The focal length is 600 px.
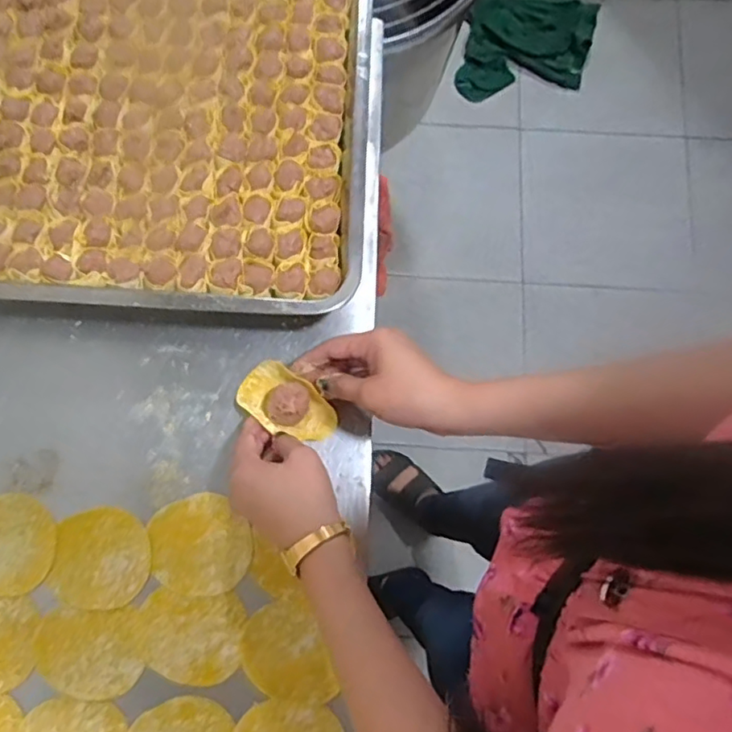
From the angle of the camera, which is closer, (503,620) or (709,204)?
(503,620)

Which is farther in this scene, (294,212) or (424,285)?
(424,285)

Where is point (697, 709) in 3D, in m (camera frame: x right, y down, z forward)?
(0.095, 0.103, 0.186)

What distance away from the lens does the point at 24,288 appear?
0.449 m

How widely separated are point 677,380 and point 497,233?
115.2 cm

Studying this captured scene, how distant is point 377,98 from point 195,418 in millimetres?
350

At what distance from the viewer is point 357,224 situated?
0.519 m

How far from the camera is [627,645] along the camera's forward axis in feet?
0.753

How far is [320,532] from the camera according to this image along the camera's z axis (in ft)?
1.259

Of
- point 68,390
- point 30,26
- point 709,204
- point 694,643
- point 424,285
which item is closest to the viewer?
point 694,643

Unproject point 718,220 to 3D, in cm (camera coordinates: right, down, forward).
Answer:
(79.3, -32.4, 155.9)

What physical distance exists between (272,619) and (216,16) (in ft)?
1.769

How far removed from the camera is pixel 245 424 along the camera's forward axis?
1.517ft

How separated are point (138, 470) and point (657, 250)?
140.0 centimetres

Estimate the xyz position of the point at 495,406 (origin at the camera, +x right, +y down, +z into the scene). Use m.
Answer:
(0.080, 0.030, 0.412)

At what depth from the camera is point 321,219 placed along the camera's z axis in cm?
51.5

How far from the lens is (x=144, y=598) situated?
17.32 inches

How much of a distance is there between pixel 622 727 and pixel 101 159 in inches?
21.14

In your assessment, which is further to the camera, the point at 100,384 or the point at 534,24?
the point at 534,24

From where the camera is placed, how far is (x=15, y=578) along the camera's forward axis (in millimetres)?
432

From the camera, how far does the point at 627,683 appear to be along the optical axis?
0.214 meters

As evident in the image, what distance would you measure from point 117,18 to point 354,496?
496mm

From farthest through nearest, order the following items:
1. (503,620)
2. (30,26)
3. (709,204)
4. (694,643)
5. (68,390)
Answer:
(709,204), (30,26), (68,390), (503,620), (694,643)
